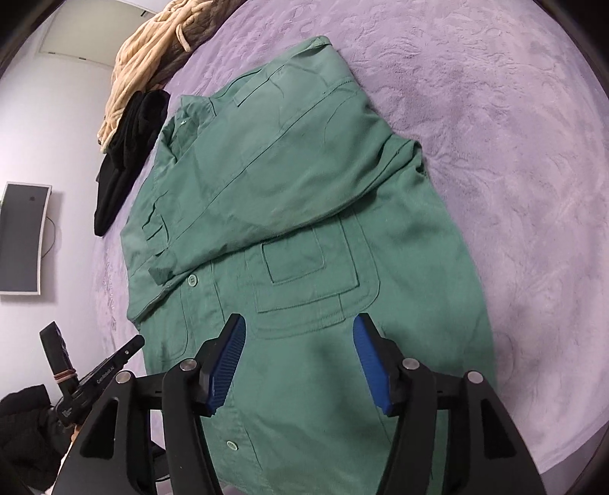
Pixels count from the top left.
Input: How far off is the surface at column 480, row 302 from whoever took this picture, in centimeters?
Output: 10.9 centimeters.
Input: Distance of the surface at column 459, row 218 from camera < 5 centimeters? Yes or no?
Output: No.
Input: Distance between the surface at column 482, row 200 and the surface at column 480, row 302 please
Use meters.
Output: 0.069 meters.
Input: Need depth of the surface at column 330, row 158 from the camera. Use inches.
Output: 7.1 inches.
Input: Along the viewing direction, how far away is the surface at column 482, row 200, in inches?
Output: 4.7 inches.
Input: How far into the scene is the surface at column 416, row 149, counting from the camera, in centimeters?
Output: 14.0 centimeters.
